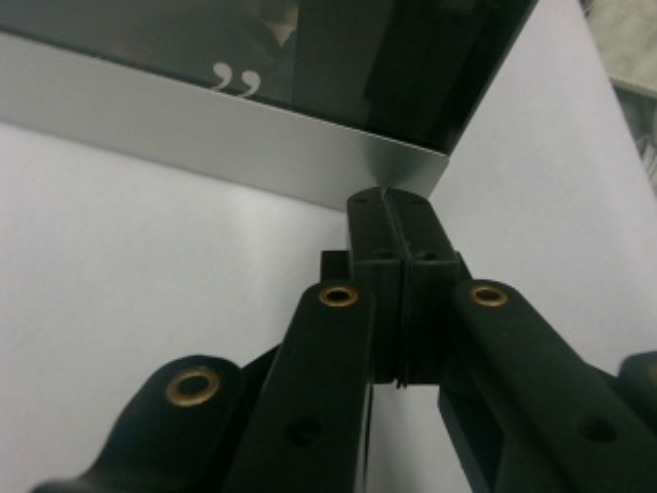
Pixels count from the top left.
* **camera-nearest of the spot at pixel <561, 138> and the spot at pixel <31, 93>:** The spot at pixel <31, 93>
* **sensor-to-spot at pixel <105, 395> distance:** 10.0 cm
* **the spot at pixel <358, 138> z-depth:** 8.7 cm
* **camera depth of the spot at pixel <66, 142>:** 11.6 cm
* **the spot at pixel <446, 93> z-depth:** 7.4 cm
* **depth to the spot at pixel <647, 85>:** 16.6 cm
* **distance from the spot at pixel <561, 138> to the spot at pixel <105, 395>:** 13.6 cm
